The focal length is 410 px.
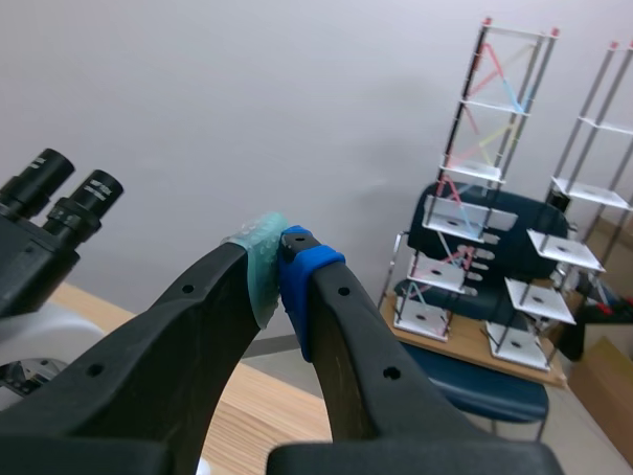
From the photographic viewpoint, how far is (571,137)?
54.77 inches

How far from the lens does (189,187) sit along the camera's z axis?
1.154 meters

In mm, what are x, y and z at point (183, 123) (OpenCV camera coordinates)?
(-346, -295, 1060)

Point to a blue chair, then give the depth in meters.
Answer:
(478, 299), 1.318 meters

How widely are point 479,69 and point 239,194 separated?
80.5 centimetres

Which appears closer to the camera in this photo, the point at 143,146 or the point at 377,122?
the point at 143,146

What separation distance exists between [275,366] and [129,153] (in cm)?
96.4

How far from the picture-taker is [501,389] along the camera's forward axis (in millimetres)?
1053

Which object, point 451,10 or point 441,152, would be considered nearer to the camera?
point 451,10

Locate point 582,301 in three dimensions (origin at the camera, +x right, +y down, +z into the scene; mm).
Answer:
(1086, 263, 1655)

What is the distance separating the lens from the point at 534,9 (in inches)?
46.45

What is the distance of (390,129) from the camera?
4.176ft

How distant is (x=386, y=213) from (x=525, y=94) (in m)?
0.563

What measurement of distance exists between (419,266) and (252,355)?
0.807 meters

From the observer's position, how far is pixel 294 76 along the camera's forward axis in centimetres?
109.6

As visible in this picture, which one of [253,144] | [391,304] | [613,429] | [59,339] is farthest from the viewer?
[613,429]

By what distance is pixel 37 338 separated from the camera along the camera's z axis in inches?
11.89

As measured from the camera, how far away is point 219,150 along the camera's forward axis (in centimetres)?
112.9
